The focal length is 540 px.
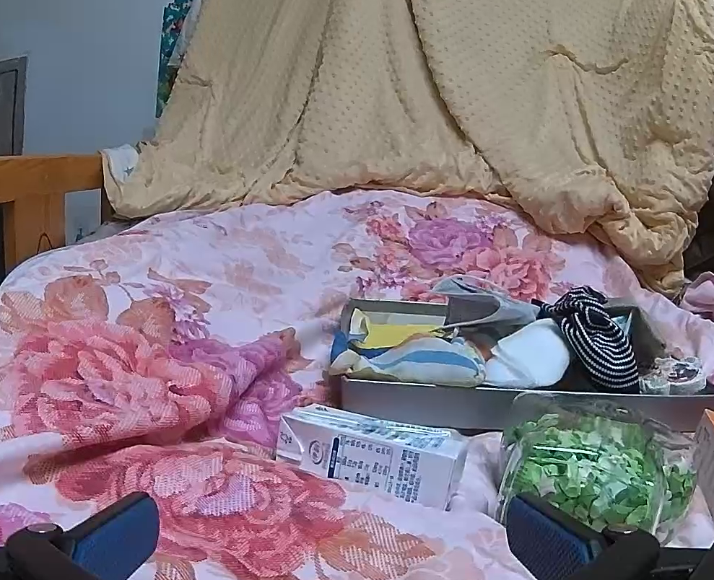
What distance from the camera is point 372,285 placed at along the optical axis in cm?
71.4

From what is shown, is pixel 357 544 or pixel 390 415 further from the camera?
pixel 390 415

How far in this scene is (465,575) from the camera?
215 mm

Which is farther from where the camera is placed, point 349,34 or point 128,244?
point 349,34

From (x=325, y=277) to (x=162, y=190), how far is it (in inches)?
12.27

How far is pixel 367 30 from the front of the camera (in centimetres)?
104.8

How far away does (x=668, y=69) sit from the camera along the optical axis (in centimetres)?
82.2

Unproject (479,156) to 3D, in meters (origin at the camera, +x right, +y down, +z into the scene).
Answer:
(0.218, -0.244, 0.938)

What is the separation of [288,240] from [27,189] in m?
0.37

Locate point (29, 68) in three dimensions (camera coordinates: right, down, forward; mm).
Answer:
(-970, -716, 1325)

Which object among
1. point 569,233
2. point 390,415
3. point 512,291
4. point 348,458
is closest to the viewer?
point 348,458

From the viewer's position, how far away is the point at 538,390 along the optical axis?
0.39 meters

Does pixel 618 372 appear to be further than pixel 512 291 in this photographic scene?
No

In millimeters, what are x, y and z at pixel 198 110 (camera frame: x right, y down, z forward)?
(-341, -406, 1115)

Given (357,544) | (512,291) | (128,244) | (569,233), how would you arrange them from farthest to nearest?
(569,233) → (512,291) → (128,244) → (357,544)

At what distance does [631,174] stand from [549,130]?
0.19 meters

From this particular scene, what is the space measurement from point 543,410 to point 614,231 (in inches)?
22.04

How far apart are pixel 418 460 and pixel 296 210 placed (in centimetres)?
59.3

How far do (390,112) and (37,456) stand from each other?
918 mm

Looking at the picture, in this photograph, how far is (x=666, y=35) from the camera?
32.79 inches

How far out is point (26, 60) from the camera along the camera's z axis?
131.8 cm

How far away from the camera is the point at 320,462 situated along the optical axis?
308mm

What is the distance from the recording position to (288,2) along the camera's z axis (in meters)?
1.16
